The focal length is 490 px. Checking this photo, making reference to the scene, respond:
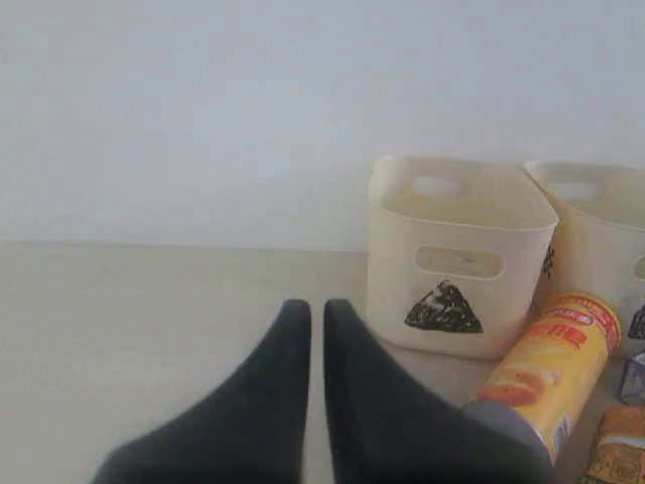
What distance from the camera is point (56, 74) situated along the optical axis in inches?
24.38

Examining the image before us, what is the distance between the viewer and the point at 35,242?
711 millimetres

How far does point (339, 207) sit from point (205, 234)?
0.640ft

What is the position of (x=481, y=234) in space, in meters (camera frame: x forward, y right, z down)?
(0.428, 0.138, 0.013)

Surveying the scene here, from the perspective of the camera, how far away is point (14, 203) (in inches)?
27.08

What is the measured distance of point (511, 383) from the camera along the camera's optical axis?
1.193 feet

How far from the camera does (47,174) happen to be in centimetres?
67.1

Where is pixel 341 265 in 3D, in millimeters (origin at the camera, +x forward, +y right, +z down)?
(686, 29, 64)

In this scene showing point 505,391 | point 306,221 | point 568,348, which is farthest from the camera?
point 306,221

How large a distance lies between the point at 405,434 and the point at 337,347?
0.032 metres

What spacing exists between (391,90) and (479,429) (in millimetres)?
602

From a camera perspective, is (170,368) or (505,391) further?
(170,368)

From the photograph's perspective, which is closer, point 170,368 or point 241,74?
point 170,368

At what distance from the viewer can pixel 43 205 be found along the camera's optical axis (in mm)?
688

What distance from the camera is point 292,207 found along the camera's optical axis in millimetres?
692

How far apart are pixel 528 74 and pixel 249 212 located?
40.3 centimetres

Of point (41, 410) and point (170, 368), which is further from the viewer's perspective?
point (170, 368)

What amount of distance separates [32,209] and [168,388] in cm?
39.4

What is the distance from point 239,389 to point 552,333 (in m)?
0.414

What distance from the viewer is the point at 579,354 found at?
40.2cm

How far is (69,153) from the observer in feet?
2.165

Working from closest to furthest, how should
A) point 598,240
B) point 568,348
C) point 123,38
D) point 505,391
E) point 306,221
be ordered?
point 505,391 → point 568,348 → point 598,240 → point 123,38 → point 306,221

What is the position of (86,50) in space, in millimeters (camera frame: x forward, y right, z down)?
(609, -284, -204)
